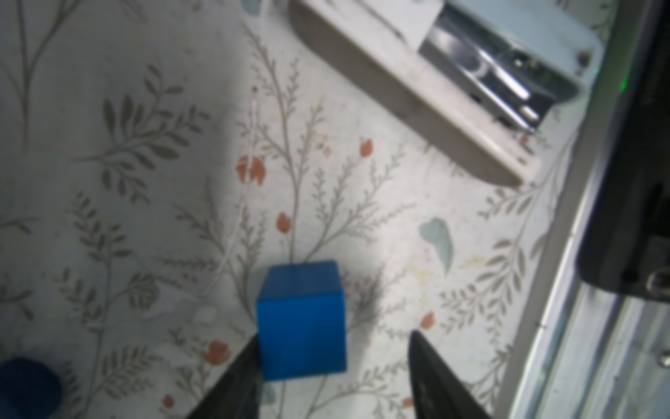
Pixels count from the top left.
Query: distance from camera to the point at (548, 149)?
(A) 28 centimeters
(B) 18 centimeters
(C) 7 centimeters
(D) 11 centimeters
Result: (D) 11 centimeters
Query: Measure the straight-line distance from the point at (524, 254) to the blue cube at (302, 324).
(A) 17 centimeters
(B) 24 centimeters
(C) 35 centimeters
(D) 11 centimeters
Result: (D) 11 centimeters
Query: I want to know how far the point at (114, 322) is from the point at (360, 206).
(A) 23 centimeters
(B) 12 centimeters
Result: (B) 12 centimeters
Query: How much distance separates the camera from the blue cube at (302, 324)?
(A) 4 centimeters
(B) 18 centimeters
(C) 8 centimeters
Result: (C) 8 centimeters
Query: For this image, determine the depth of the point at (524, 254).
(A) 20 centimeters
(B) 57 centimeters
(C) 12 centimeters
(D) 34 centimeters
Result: (C) 12 centimeters
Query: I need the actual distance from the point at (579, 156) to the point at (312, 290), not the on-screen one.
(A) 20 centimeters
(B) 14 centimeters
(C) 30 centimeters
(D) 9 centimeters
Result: (B) 14 centimeters
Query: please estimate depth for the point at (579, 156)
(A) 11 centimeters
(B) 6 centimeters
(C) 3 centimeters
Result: (A) 11 centimeters
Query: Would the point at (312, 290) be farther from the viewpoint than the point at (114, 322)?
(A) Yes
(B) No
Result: (B) No
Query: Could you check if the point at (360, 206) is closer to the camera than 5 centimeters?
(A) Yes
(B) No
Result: (B) No
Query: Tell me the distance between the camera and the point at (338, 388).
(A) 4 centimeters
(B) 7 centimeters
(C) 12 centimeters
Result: (C) 12 centimeters
